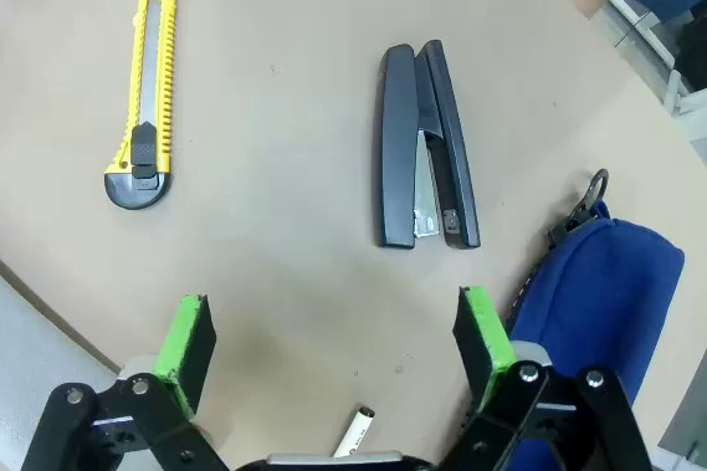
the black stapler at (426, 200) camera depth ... 240 mm
